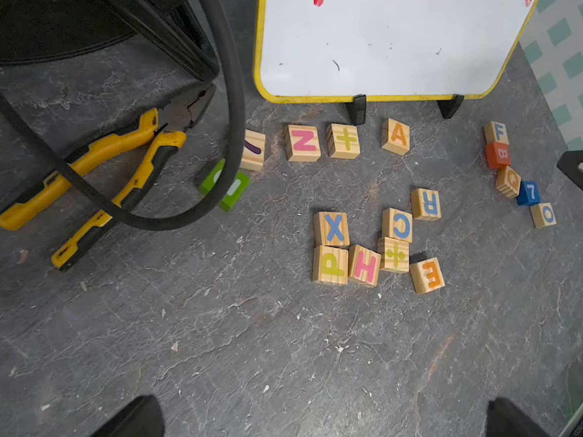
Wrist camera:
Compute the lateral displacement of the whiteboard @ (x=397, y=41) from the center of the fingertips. That's 8 centimetres to the right.
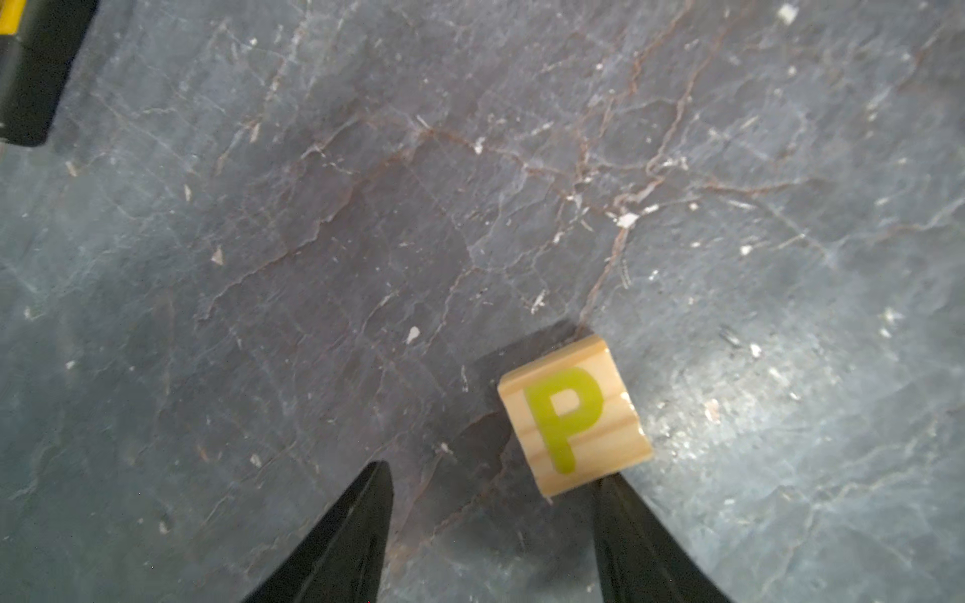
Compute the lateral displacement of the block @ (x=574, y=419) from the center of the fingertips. That's 2 centimetres to the right.
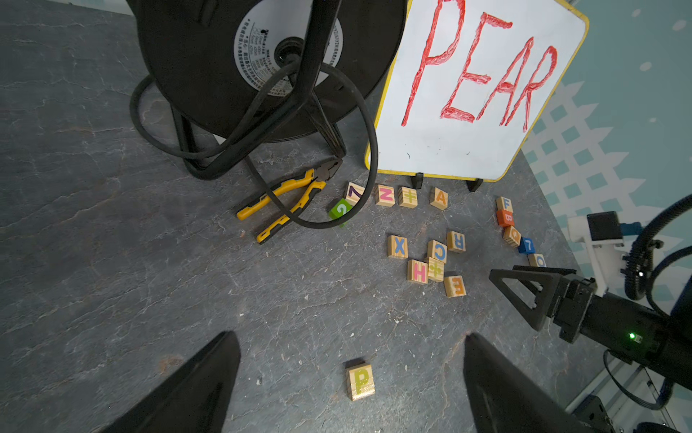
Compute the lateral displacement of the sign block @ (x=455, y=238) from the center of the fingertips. That's 19 centimetres to the right.
